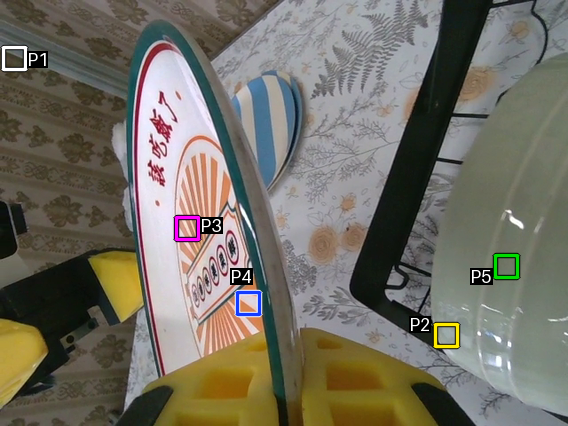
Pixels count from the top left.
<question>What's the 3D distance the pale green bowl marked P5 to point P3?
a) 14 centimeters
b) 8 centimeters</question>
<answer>a</answer>
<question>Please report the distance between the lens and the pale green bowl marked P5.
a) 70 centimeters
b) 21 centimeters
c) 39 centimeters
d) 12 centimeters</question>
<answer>d</answer>
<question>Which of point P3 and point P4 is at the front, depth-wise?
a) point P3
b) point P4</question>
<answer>b</answer>
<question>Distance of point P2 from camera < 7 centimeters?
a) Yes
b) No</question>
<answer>b</answer>
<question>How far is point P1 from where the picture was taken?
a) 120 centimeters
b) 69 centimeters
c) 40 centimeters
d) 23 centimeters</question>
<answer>b</answer>
